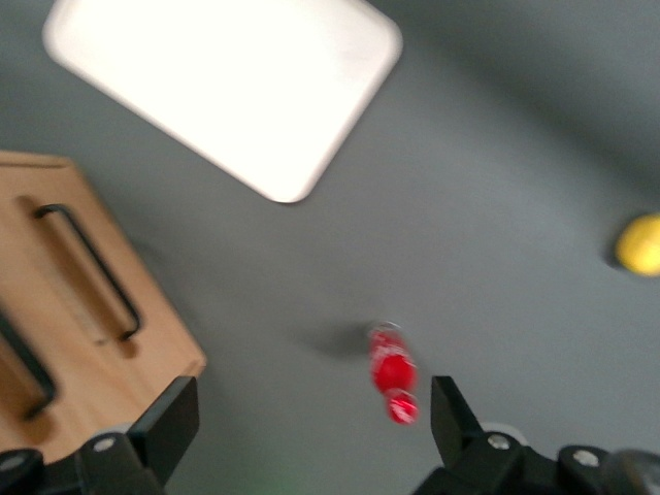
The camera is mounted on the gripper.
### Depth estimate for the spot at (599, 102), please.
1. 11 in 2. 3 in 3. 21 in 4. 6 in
3. 21 in

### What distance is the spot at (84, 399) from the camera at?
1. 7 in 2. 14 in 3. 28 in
2. 14 in

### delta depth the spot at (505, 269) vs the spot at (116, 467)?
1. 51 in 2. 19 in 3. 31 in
2. 19 in

